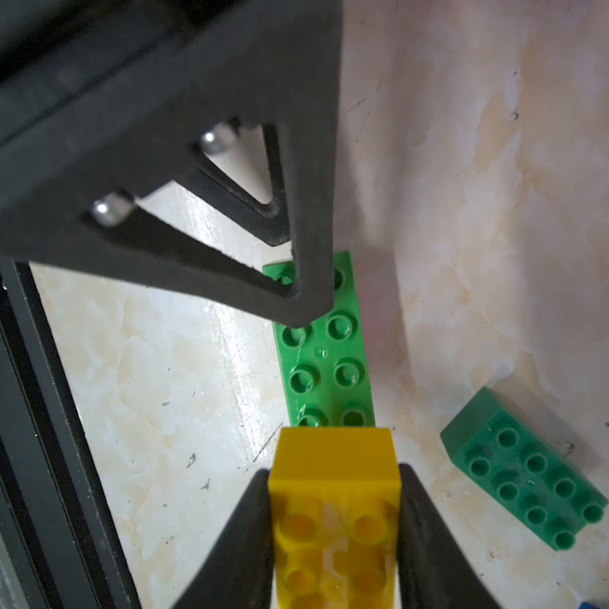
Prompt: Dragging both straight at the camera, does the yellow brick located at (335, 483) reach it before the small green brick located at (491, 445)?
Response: yes

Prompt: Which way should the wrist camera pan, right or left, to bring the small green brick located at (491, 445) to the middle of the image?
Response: right

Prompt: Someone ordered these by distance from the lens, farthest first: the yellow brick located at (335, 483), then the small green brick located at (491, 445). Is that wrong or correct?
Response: wrong

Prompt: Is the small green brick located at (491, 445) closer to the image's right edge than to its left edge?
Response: yes

